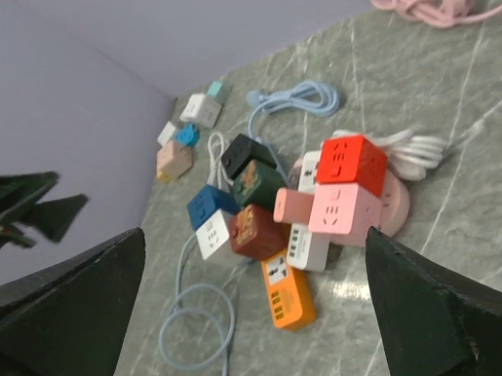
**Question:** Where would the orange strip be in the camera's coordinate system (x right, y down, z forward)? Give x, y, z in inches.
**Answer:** (1.1, 5.4, 20.2)

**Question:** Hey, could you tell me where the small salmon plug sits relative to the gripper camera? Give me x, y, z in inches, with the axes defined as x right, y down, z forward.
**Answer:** (1.4, 0.7, 18.9)

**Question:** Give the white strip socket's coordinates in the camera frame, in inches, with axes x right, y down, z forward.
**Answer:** (2.2, 2.9, 19.3)

